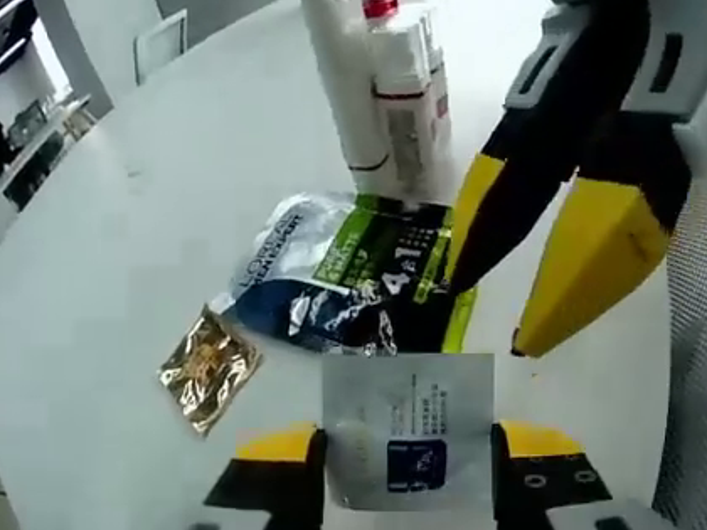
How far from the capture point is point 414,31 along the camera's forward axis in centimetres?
15.4

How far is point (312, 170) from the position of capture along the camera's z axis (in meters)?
0.29

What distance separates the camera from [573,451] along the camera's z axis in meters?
0.07

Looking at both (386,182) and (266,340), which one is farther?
(386,182)

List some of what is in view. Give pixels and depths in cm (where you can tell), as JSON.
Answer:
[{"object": "white table", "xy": [78, 283]}, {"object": "white tube", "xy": [340, 47], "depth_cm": 15.7}, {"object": "small clear sachet", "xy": [408, 431]}, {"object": "crumpled gold sachet", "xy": [209, 367], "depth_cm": 20.5}]

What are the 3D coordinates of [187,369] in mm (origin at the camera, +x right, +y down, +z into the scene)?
(-111, 67, 209)

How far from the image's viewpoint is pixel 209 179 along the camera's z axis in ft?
1.10

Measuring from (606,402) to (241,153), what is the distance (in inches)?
14.61

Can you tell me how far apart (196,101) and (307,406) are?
0.55 meters

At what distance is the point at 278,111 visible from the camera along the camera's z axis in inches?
15.09

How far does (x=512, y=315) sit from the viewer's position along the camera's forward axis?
0.571ft

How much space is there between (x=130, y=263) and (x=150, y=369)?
129 millimetres

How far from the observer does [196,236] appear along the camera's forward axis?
0.28 m

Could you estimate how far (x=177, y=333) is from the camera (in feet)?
0.75

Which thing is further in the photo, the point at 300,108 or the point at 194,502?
the point at 300,108

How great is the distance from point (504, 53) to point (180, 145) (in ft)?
1.44

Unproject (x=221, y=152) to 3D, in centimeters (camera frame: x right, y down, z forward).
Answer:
(-15.0, -12.3, 36.3)

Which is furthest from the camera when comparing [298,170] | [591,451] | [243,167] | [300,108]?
[300,108]
